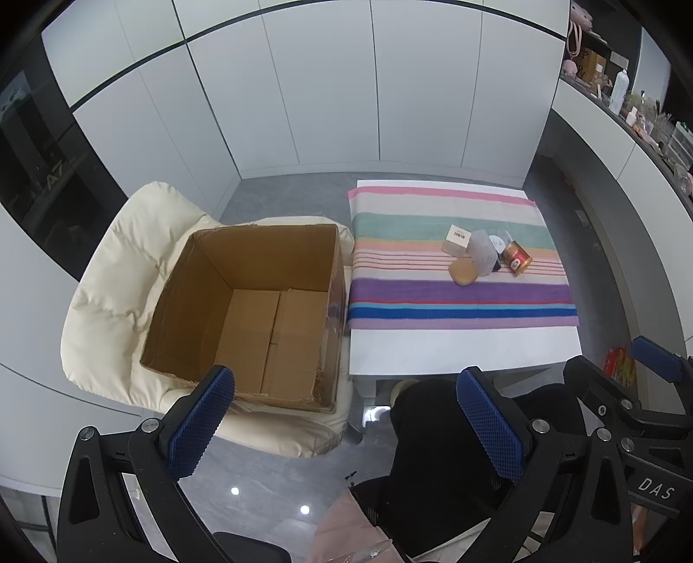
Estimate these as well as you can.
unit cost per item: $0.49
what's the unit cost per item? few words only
$0.49 per item
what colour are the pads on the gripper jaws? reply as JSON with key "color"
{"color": "blue"}
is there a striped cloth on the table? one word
Yes
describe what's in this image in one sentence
An open cardboard box sits on a padded cream chair beside a white table with a striped cloth and a few small items on it, with gripper jaws in the foreground.
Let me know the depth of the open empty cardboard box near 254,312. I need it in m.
0.593 m
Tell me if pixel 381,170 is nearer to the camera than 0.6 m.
no
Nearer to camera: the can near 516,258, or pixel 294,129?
the can near 516,258
